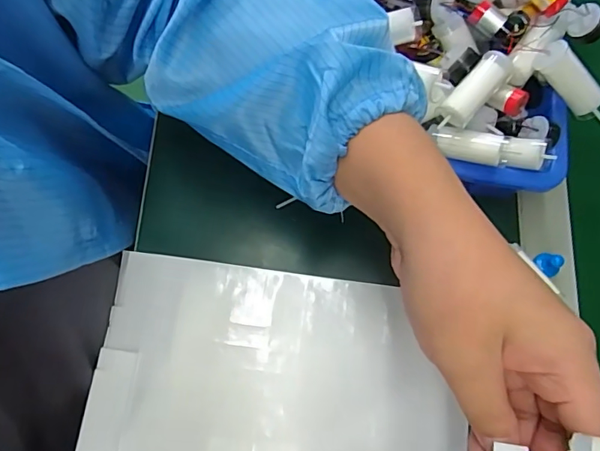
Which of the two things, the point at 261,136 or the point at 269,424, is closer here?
the point at 261,136

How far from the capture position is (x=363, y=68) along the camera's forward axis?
0.762 feet

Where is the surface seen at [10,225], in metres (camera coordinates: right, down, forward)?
(-0.137, 0.000, 0.228)

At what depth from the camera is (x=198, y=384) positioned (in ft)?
1.098

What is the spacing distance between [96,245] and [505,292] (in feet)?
0.794

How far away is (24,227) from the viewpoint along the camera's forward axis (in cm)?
23.6

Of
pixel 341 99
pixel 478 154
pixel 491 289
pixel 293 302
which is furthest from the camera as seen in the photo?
pixel 293 302

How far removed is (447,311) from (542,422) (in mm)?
88

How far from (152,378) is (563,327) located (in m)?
0.258

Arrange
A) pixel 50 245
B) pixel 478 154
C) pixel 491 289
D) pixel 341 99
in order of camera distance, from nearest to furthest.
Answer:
pixel 491 289
pixel 341 99
pixel 50 245
pixel 478 154

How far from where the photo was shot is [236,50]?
265mm

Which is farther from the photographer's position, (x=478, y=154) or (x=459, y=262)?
(x=478, y=154)

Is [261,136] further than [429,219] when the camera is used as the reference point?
Yes

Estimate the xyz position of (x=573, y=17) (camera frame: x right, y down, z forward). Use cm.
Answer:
(17.9, -13.6, 31.6)

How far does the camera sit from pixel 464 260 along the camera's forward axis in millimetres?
212

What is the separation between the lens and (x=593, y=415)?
0.204 metres

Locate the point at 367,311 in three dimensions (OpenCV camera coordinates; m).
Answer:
(0.049, 0.062, 0.348)

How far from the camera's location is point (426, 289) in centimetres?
22.2

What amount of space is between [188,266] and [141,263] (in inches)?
1.41

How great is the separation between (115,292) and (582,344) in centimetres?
30.0

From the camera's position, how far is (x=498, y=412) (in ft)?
0.722

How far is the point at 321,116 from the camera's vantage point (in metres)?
0.228

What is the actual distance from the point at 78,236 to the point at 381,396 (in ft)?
0.720
